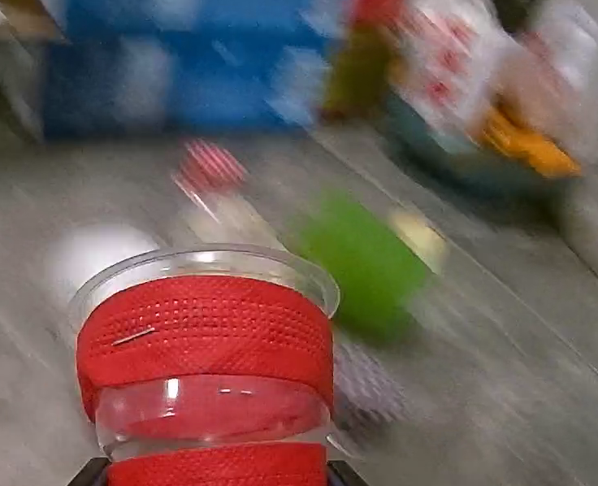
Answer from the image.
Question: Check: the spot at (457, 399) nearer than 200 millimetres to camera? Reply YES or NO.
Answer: NO.

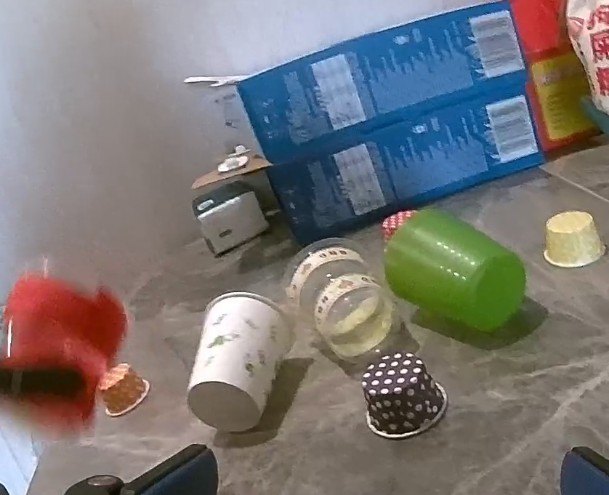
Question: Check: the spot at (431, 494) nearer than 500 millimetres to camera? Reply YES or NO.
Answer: YES.

